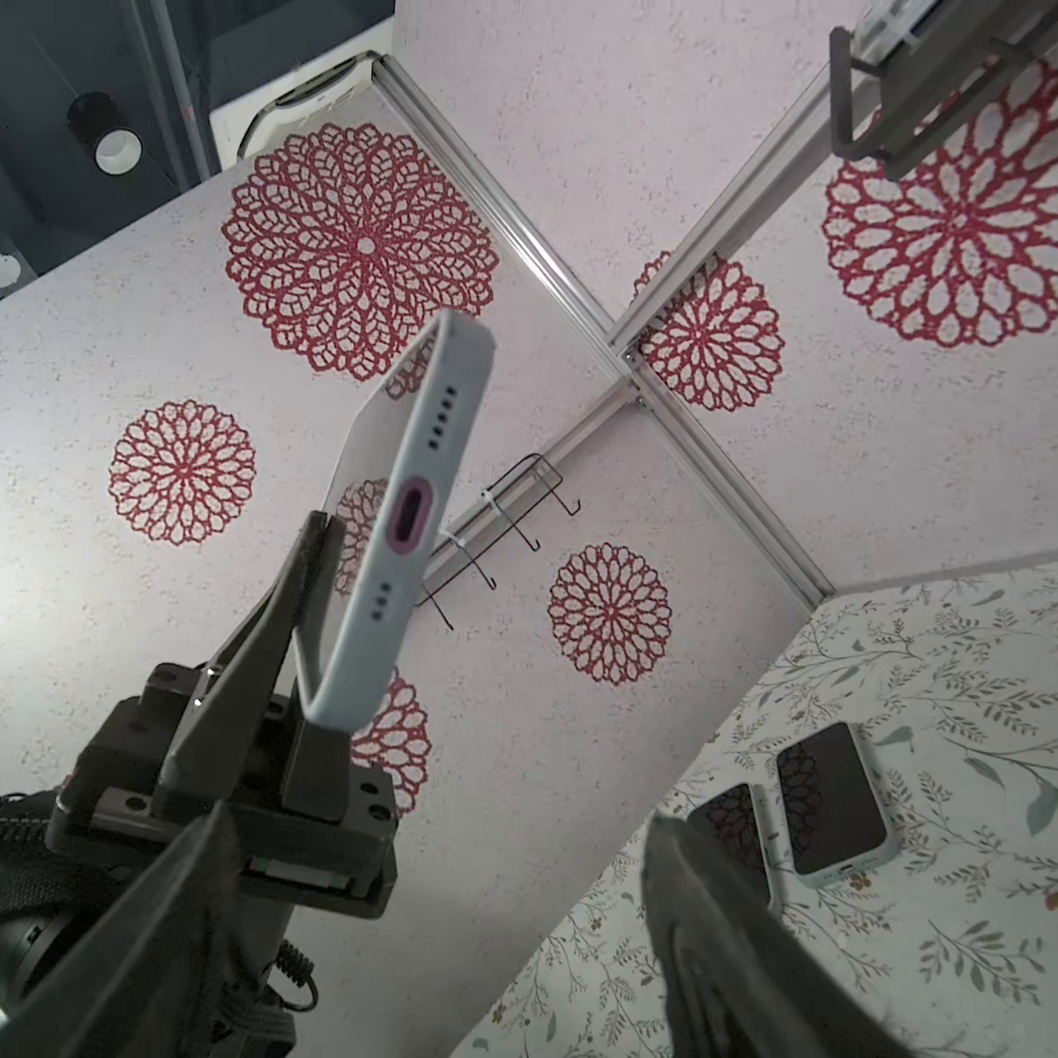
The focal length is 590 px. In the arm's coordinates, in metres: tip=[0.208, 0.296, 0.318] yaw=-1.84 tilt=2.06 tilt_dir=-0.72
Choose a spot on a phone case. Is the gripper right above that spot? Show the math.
Phone case: at (462, 358)
Where the gripper would land: (436, 851)
Offset right in the picture ~ 0.052 m
Offset up in the picture ~ -0.007 m, ignoring height (the point only appears above the landing spot because of the viewpoint)
Picture right, in the arm's axes = (cos(yaw), sin(yaw)) = (cos(-1.84), sin(-1.84)) = (-0.266, -0.964)
Picture up, in the arm's axes = (-sin(yaw), cos(yaw)) = (0.964, -0.266)
Move = offset right * picture right + offset up * picture up = 0.052 * (-0.266, -0.964) + (-0.007) * (0.964, -0.266) = (-0.021, -0.048) m
New position = tip + move = (0.208, 0.296) + (-0.021, -0.048) = (0.187, 0.248) m
Distance to move = sqrt((-0.021)**2 + (-0.048)**2) = 0.052 m
Lined up (within 0.02 m)? 0.052 >= 0.02, so no
